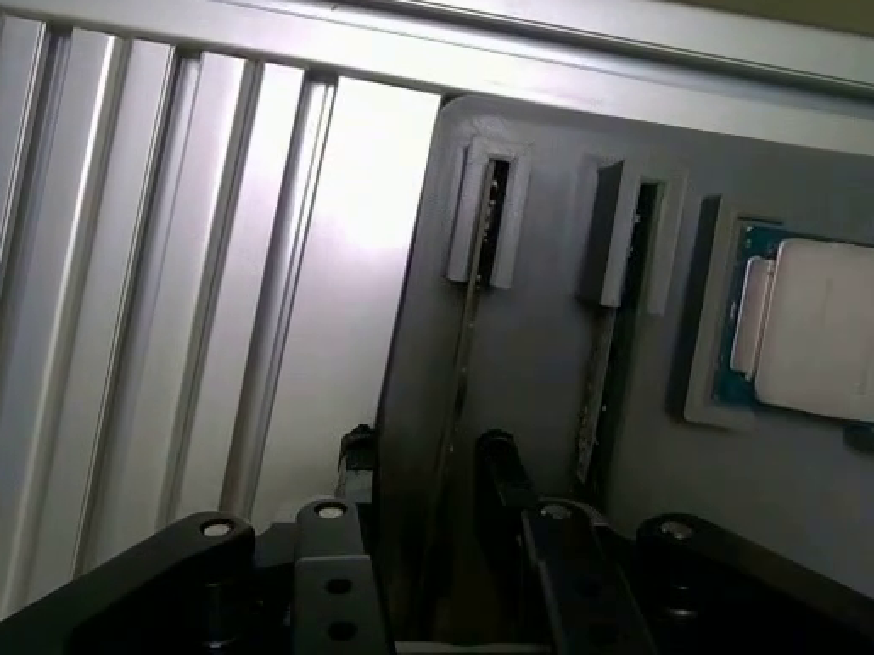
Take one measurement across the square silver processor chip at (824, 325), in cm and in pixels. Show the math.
Physical size: about 4.3 cm
Edge pixels: (815, 414), (833, 241)
Size in the image = sqrt((833 - 815)^2 + (414 - 241)^2) = 174 px
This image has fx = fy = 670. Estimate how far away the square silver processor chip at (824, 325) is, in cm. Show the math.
Distance from the camera = focal length * physical size / size in the image = 670 * 4.3 / 174 = 16.6 cm
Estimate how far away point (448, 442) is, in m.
0.179
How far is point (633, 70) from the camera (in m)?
0.188
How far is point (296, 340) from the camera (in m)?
0.191
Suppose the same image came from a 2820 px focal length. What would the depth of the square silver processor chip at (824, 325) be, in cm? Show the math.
Distance from the camera = focal length * physical size / size in the image = 2820 * 4.3 / 174 = 69.7 cm
